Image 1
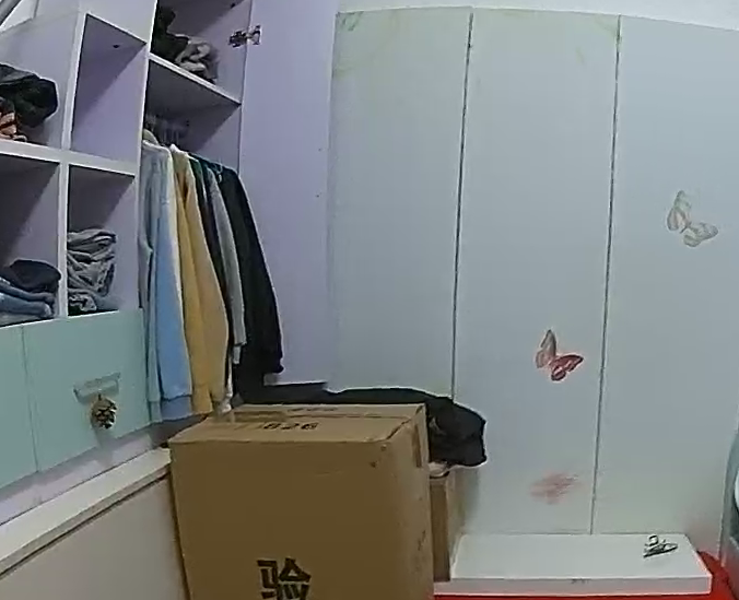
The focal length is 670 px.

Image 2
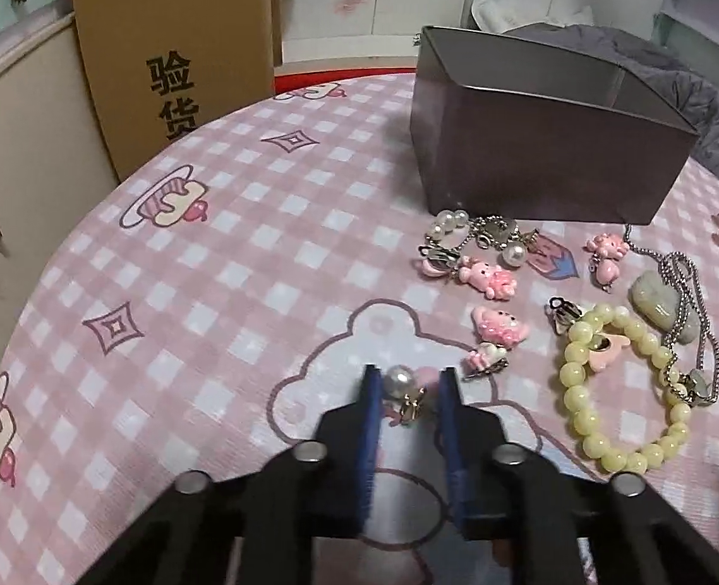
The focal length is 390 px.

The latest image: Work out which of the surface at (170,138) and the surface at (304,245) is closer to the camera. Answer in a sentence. Of the surface at (170,138) and the surface at (304,245), nearest the camera position is the surface at (304,245).
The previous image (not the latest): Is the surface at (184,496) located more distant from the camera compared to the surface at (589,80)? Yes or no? No
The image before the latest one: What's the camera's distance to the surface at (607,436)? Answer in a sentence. The distance between the lens and the surface at (607,436) is 168 cm.
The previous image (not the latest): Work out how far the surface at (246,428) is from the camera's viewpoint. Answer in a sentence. Relative to the camera, the surface at (246,428) sits at a depth of 124 cm.
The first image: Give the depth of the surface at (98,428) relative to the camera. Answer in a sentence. Relative to the camera, the surface at (98,428) sits at a depth of 117 cm.
